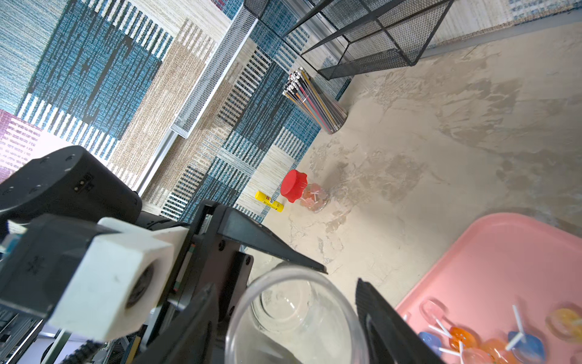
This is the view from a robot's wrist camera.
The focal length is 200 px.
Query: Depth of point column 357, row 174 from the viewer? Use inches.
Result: 18.0 inches
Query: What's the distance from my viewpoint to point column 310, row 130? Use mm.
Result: 784 millimetres
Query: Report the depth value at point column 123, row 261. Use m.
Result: 0.077 metres
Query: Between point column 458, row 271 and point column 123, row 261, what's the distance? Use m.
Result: 0.314 metres
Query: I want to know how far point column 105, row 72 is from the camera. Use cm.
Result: 55.9 centimetres
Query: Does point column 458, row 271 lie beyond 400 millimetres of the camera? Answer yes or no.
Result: No
